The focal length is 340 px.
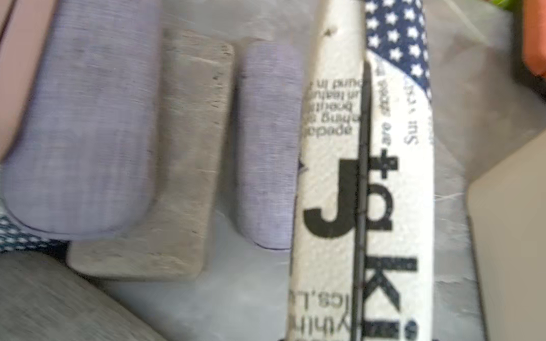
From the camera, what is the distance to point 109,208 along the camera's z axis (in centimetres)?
19.0

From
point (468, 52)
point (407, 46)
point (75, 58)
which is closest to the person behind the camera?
point (407, 46)

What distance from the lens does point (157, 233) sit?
215 mm

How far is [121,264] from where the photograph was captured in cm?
20.9

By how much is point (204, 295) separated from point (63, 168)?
0.10 m

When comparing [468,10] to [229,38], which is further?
[468,10]

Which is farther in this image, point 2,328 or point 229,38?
point 229,38

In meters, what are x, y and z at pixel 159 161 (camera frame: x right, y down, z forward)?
(-0.064, -0.005, 0.228)

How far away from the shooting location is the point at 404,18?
7.2cm

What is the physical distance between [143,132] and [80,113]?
27 millimetres

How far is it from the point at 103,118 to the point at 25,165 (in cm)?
3.6

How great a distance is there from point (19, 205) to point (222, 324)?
121mm

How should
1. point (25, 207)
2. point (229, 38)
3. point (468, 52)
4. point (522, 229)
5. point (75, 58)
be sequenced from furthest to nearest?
point (468, 52) → point (229, 38) → point (522, 229) → point (75, 58) → point (25, 207)

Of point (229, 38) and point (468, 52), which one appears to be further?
point (468, 52)

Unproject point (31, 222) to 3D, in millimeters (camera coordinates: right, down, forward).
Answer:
(-105, 22, 187)

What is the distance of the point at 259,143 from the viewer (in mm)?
246

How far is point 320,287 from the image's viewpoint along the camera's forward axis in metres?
0.06

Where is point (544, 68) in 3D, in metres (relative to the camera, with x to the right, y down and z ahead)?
(0.337, -0.121, 0.361)

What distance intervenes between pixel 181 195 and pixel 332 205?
170 mm

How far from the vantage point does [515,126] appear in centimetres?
36.8

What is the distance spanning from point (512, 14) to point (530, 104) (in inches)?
6.47

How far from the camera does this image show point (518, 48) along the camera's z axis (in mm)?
415

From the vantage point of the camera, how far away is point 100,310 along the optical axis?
7.74 inches
